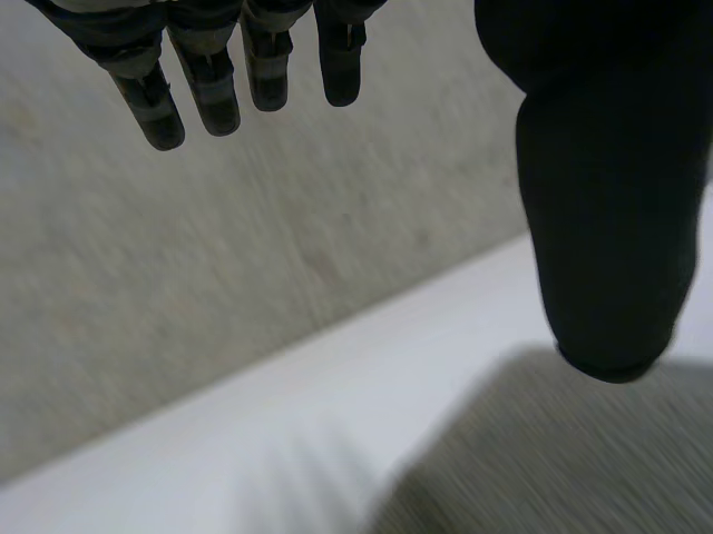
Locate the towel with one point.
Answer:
[579, 468]

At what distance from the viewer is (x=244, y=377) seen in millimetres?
604

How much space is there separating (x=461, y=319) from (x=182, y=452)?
34.0 cm

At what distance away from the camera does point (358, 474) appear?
1.025 feet

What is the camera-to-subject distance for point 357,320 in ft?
2.201

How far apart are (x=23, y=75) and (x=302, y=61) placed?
346 millimetres

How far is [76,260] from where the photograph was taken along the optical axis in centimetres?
54.8

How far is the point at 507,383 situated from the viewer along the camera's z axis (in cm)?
34.6

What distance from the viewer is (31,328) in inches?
21.09

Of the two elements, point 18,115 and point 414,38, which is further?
point 414,38

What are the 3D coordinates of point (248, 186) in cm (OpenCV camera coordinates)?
(-15.4, -12.0, 61.9)

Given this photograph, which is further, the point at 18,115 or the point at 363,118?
the point at 363,118

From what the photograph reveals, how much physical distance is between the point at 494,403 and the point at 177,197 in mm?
475

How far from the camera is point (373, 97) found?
67.8 cm

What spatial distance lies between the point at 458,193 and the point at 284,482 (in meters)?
0.552

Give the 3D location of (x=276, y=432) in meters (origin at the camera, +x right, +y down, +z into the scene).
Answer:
(-0.077, 0.155, 0.418)

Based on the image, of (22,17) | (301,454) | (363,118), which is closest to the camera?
(301,454)

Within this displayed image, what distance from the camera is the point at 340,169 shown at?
0.666m
